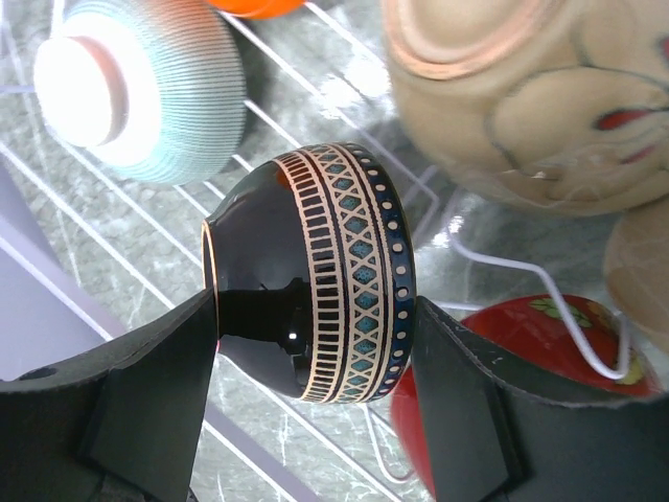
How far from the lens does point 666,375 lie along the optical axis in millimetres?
216

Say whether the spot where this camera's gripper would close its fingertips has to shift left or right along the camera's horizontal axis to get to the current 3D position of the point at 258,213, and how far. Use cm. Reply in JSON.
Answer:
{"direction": "left", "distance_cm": 1.9}

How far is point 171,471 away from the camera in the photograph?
0.103m

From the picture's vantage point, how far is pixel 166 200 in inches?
12.05

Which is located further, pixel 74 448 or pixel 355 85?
pixel 355 85

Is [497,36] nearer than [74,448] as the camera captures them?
No

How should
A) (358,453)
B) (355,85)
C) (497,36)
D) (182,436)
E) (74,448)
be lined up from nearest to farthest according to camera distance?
(74,448), (497,36), (182,436), (355,85), (358,453)

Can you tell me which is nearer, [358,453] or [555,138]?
[555,138]

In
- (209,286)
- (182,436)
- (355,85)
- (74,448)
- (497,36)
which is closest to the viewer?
(74,448)

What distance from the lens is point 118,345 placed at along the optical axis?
0.094 m

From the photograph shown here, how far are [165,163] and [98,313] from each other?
0.083 metres

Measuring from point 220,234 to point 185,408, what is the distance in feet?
0.186

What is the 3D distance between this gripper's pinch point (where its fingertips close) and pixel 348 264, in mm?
31

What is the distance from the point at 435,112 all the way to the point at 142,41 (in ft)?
0.494

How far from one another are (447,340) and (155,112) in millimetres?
172

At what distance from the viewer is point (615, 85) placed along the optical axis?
81 mm

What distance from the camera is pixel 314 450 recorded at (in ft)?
1.203

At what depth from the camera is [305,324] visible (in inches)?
4.94

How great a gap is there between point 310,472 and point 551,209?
355mm

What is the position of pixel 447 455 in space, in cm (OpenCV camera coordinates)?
(2.8, 4.9, 9.9)

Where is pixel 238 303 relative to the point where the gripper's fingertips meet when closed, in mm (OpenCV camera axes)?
(-25, -1, -16)

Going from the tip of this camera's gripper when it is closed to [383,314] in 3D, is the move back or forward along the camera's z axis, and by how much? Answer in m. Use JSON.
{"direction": "back", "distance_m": 0.023}

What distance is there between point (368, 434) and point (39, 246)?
38.1cm

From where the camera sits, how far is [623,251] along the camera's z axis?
12.7 centimetres

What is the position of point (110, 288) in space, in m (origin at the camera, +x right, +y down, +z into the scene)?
(-0.211, 0.033, 0.384)

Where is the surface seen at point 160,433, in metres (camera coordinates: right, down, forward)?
(-0.041, 0.043, 0.097)

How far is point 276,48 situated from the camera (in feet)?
0.733
